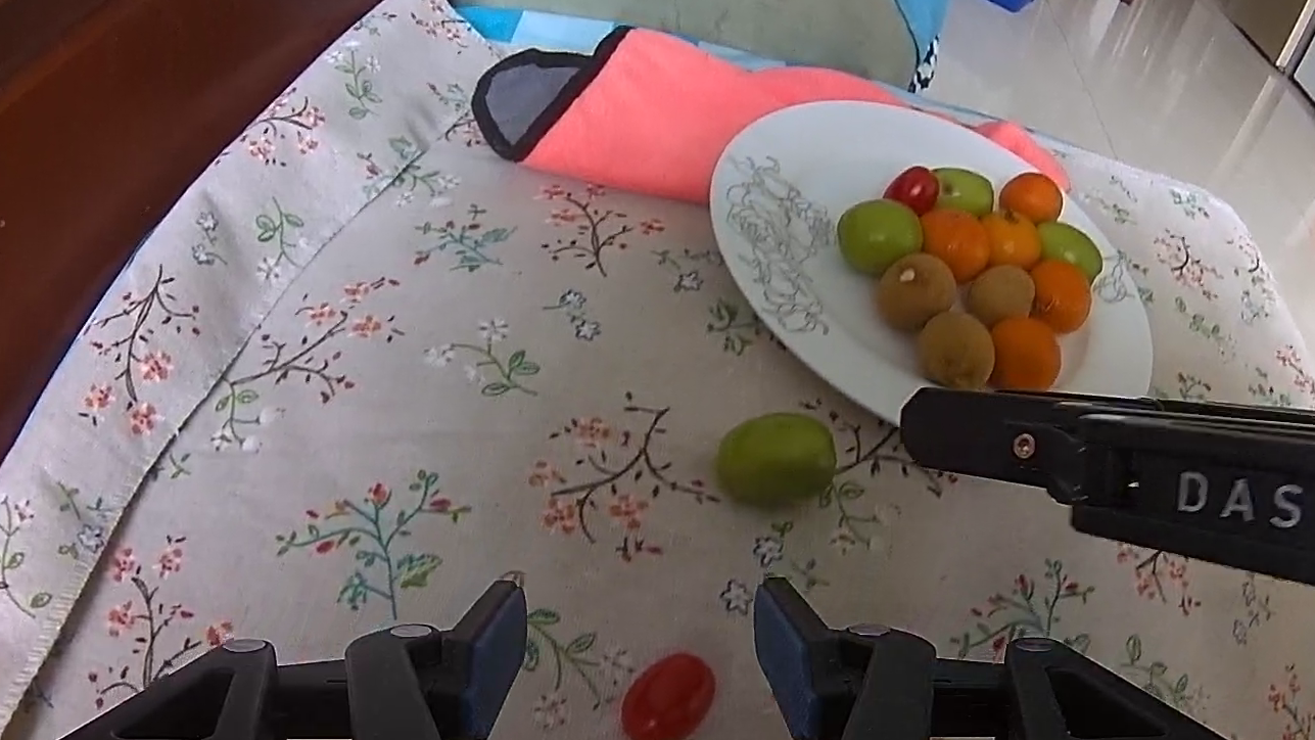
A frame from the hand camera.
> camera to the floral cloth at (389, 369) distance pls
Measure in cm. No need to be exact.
25
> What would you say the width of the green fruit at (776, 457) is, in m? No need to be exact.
0.04
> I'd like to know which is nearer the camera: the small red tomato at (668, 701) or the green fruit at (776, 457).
small red tomato
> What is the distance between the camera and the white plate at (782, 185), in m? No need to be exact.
0.31
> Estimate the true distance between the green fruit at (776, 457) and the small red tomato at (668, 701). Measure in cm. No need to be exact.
8
